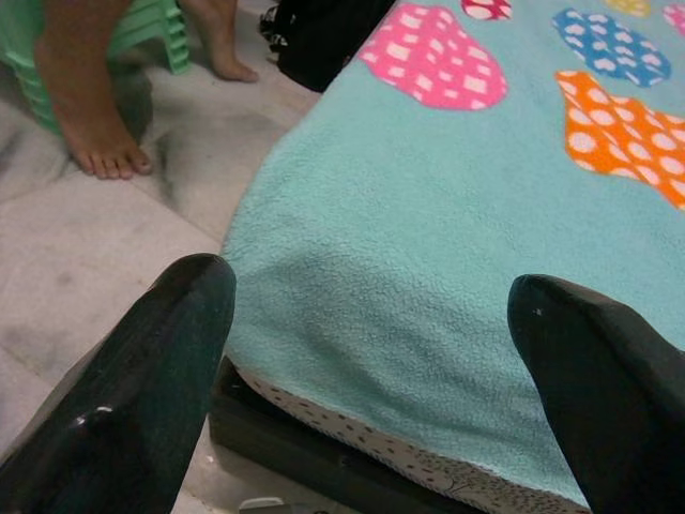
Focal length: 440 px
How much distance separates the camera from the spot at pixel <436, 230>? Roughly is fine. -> 22 centimeters
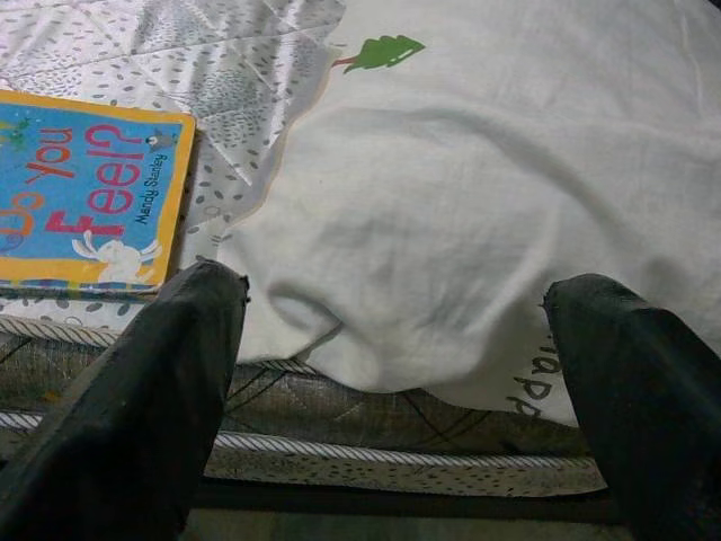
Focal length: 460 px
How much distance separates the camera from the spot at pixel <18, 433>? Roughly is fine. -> 30 centimeters
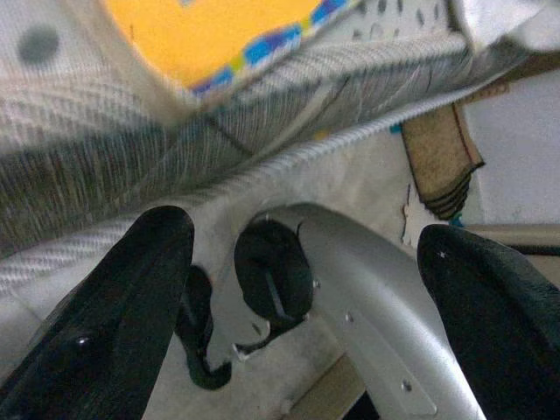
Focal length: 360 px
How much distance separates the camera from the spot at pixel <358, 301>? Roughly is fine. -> 22 centimeters
